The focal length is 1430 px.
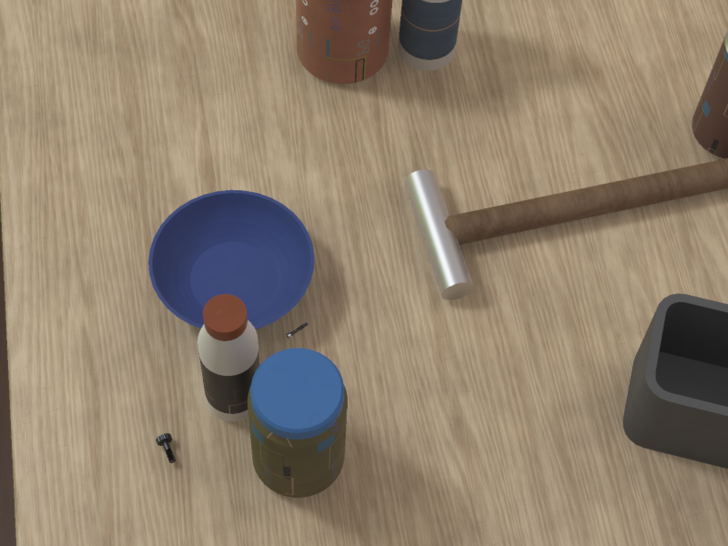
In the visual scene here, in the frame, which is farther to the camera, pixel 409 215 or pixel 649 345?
pixel 409 215

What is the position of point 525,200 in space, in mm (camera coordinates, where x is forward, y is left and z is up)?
(1173, -132, 59)

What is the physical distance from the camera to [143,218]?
3.862ft

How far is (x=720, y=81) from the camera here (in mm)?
1159

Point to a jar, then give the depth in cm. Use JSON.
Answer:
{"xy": [298, 422], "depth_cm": 96.0}

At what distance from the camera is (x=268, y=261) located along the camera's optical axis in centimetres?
115.6

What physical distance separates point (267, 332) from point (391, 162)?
0.19m

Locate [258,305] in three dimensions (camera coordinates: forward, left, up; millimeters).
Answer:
(1136, 83, -26)

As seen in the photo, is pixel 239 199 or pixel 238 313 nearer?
pixel 238 313

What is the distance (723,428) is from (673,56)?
395mm

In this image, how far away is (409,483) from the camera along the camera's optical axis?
107.0cm

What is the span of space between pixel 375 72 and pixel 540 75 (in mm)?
147

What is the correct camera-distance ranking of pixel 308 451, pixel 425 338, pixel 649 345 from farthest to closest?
pixel 425 338
pixel 649 345
pixel 308 451

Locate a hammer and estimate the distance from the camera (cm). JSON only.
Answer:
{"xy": [539, 213], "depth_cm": 116.5}

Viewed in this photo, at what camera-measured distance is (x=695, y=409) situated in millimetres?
1017

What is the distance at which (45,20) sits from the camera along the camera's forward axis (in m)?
1.28

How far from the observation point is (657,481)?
3.537 feet

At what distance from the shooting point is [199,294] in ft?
3.74

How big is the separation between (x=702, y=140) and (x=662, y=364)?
216 mm
